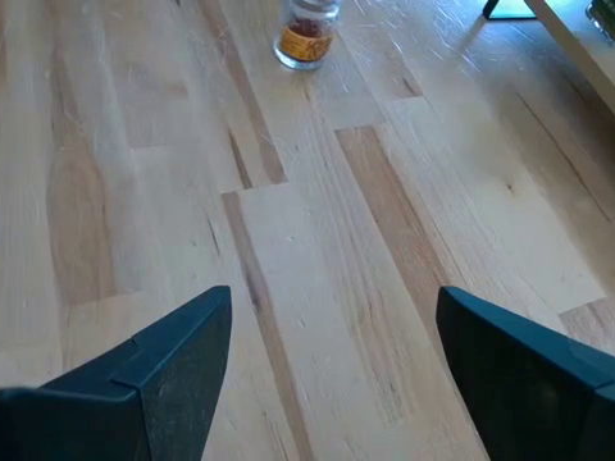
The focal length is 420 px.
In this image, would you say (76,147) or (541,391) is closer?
(541,391)

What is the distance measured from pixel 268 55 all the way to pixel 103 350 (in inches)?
9.01

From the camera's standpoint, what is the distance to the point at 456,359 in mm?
95

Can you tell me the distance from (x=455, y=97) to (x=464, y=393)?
288mm

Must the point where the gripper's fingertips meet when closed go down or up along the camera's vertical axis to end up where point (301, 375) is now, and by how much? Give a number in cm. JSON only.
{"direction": "down", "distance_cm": 5.2}

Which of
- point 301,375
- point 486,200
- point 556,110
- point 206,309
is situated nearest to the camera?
point 206,309

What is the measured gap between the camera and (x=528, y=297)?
25.4cm

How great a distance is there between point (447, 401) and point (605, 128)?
284mm

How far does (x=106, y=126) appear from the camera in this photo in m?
0.249

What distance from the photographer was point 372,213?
0.259 m

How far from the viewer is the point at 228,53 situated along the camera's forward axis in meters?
0.300

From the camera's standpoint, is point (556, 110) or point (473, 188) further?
point (556, 110)

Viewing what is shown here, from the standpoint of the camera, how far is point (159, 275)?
0.696 ft

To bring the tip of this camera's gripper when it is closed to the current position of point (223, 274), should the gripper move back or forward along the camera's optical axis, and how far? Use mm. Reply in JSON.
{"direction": "forward", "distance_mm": 111}

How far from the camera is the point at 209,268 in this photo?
0.220 metres

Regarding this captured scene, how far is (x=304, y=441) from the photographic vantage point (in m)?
0.190

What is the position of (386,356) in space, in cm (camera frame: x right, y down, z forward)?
(4.1, 6.6, 21.7)

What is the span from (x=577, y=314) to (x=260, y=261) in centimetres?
19.6

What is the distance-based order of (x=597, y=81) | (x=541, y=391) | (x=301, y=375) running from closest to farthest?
(x=541, y=391)
(x=301, y=375)
(x=597, y=81)

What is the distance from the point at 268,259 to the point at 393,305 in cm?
7.4

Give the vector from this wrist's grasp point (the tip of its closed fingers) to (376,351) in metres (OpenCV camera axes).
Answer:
(0.028, 0.044, 0.109)

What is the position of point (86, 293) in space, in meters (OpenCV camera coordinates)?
(-0.108, 0.031, 0.200)

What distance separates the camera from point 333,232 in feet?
0.809

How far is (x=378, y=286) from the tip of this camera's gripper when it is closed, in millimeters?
132

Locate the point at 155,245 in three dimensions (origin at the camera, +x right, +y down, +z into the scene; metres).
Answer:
(-0.081, 0.008, 0.220)

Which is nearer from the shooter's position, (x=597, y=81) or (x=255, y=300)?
(x=255, y=300)

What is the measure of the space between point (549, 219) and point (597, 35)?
0.542 ft
